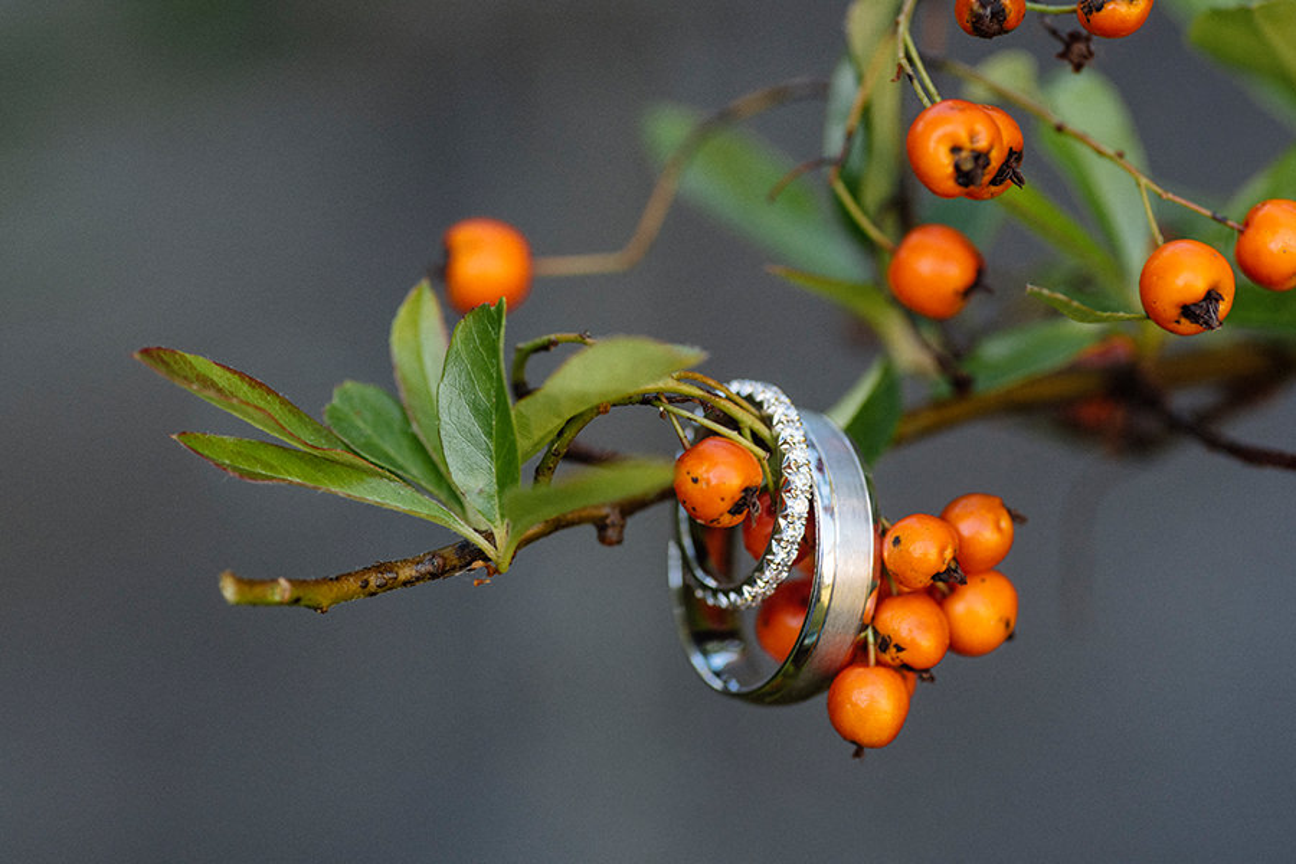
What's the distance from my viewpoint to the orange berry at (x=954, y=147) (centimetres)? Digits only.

9.8

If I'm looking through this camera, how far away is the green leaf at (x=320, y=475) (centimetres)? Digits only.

9.8

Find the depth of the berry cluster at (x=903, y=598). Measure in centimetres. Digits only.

10.2

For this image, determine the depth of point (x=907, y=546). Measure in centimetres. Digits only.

10.0

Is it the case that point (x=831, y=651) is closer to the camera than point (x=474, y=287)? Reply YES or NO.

YES

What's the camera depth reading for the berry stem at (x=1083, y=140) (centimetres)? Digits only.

10.6

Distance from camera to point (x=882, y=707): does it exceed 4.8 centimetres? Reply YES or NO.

YES

